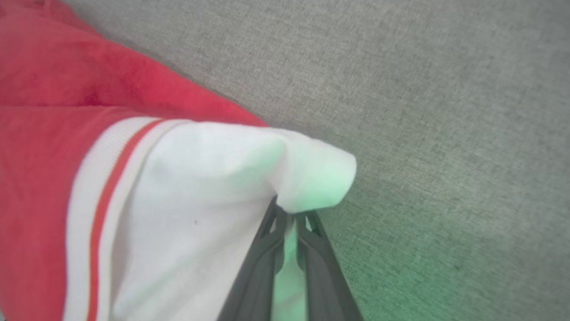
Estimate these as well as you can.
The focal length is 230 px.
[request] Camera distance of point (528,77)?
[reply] 9.7 centimeters.
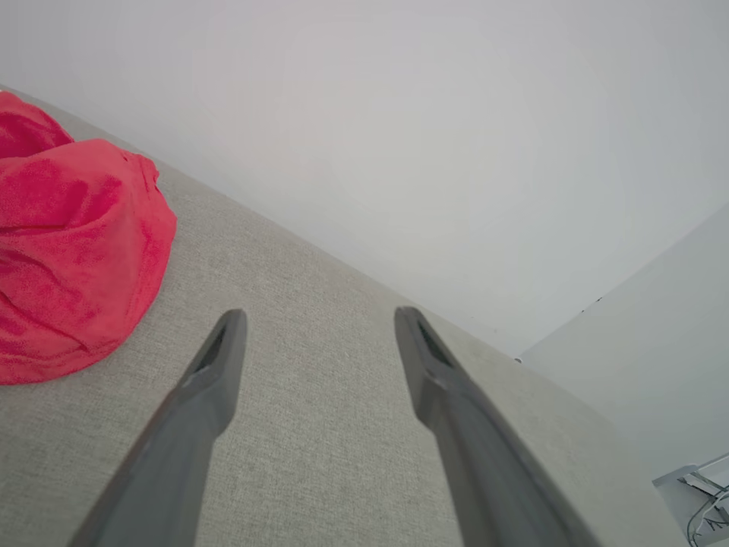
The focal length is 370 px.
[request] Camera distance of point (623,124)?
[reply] 54.9 centimeters.
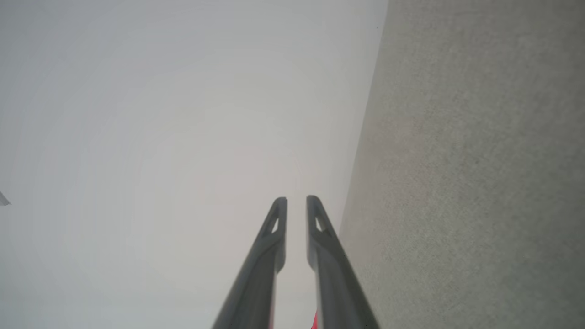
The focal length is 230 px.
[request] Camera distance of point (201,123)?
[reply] 55.8 centimeters.
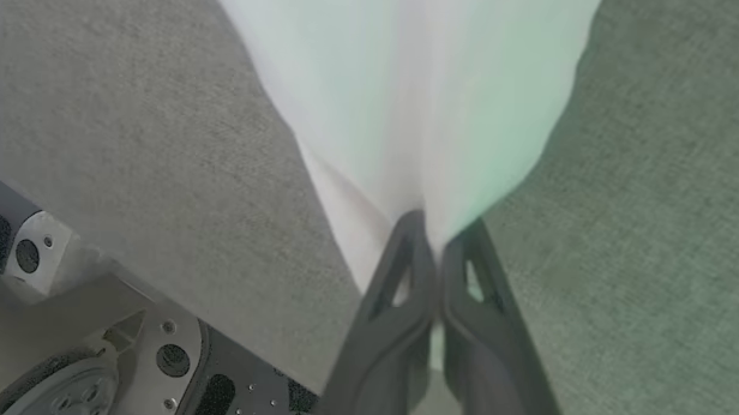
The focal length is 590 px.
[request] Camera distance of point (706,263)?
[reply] 11.1 centimeters.
